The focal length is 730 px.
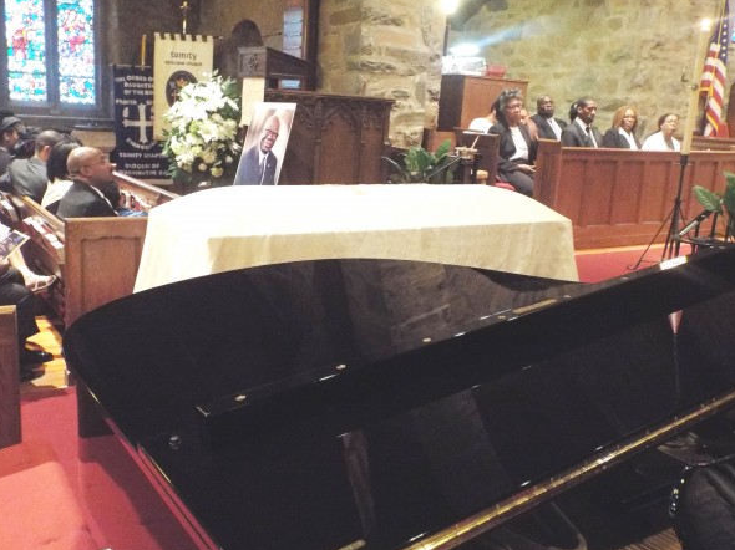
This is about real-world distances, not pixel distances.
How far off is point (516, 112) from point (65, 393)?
491 centimetres

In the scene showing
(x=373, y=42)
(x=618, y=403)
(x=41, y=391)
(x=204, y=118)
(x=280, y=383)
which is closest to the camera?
(x=280, y=383)

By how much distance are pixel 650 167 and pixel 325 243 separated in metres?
5.48

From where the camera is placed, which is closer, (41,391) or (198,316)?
(198,316)

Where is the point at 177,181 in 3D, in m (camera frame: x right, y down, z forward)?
(-1.40, -0.69, 5.37)

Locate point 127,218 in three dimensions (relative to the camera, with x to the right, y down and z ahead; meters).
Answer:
(-0.99, -0.23, 3.01)

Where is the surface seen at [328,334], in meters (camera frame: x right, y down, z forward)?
(-0.10, 0.15, 1.86)

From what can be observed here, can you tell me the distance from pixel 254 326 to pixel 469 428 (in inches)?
27.5

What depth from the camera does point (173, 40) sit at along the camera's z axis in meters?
8.09

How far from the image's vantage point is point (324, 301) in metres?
2.07

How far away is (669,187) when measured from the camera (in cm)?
727

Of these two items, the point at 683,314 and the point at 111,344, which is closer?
the point at 111,344

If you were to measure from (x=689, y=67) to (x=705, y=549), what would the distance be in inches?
393

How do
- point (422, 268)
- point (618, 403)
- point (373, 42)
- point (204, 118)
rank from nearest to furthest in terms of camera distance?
1. point (618, 403)
2. point (422, 268)
3. point (204, 118)
4. point (373, 42)

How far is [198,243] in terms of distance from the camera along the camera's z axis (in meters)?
2.30

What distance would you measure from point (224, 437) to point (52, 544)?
0.53 m

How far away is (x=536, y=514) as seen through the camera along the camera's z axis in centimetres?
149

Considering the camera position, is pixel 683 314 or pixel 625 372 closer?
pixel 625 372

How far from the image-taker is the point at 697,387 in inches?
66.4

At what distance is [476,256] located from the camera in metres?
2.78

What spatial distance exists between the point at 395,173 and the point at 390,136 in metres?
1.29

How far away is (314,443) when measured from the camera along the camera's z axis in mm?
1237

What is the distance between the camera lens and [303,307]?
6.60ft
